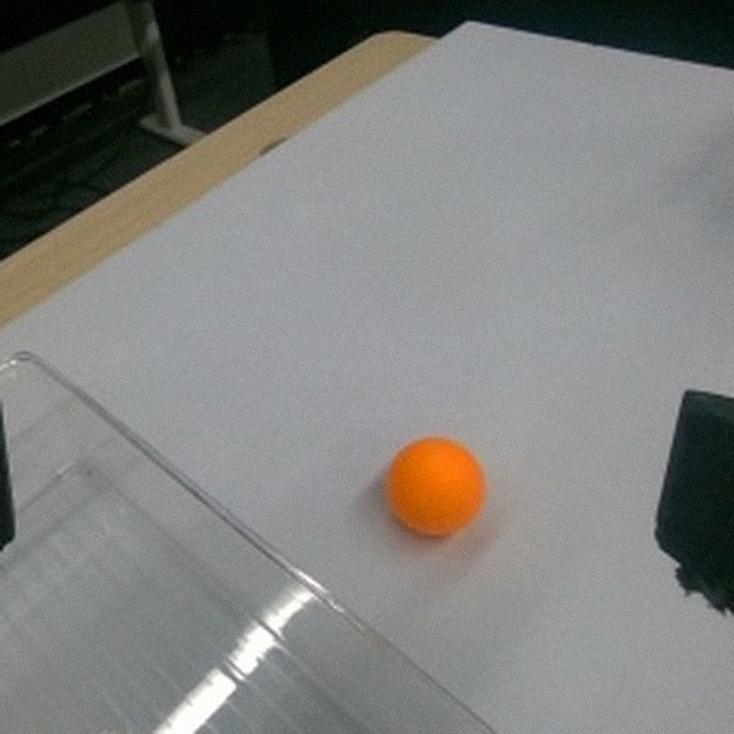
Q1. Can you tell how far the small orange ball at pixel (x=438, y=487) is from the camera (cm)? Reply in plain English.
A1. The camera is 26.0 centimetres from the small orange ball at pixel (x=438, y=487).

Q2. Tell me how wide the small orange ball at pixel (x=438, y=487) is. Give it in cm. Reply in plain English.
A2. Roughly 3.9 centimetres.

